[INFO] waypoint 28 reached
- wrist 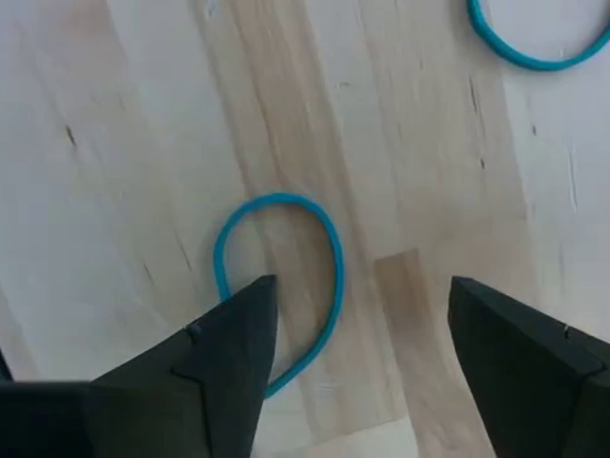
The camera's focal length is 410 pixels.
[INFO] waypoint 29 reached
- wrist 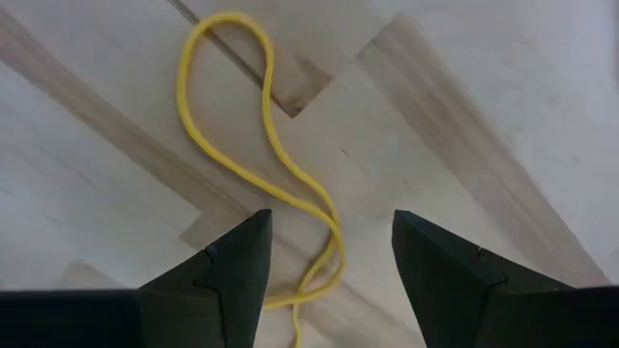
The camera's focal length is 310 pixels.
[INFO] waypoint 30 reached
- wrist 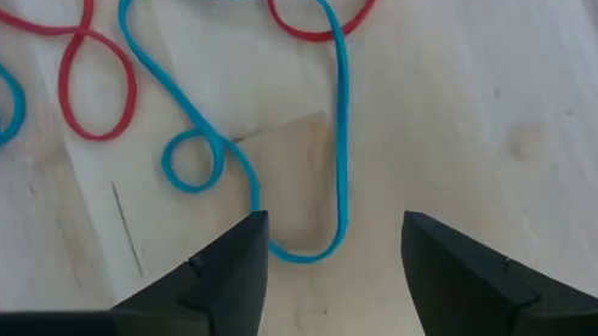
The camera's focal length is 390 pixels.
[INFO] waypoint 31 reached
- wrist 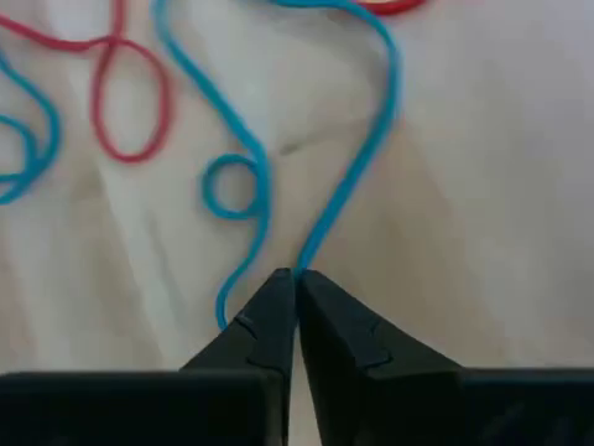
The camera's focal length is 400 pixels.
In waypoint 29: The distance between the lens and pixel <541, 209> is 11.4 cm.
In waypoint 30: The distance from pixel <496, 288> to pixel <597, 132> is 8.6 cm.
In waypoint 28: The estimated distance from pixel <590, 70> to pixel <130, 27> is 9.4 cm.
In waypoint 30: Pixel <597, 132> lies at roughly 11.9 cm from the camera.
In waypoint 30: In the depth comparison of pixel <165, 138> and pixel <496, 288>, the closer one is pixel <496, 288>.
